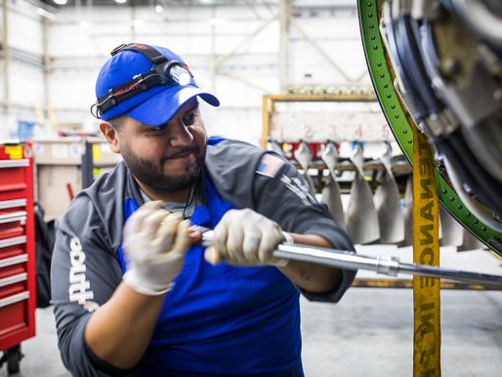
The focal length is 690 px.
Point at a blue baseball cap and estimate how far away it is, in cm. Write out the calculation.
Position in the image: (150, 98)
Edges: (98, 77), (217, 105)
Size in the image = √((217 - 98)² + (105 - 77)²) = 122 px
True size ≈ 25.4 cm
Distance from the camera = focal length × true size / size in the image = 690 × 25.4 / 122 = 143.7 cm
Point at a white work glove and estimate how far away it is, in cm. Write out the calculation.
Position in the image: (154, 248)
Edges: (147, 294), (160, 202)
Size in the image = √((160 - 147)² + (294 - 202)²) = 93 px
True size ≈ 16.1 cm
Distance from the camera = focal length × true size / size in the image = 690 × 16.1 / 93 = 119.5 cm
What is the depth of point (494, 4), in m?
0.81
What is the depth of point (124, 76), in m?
1.45
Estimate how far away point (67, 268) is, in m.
1.45
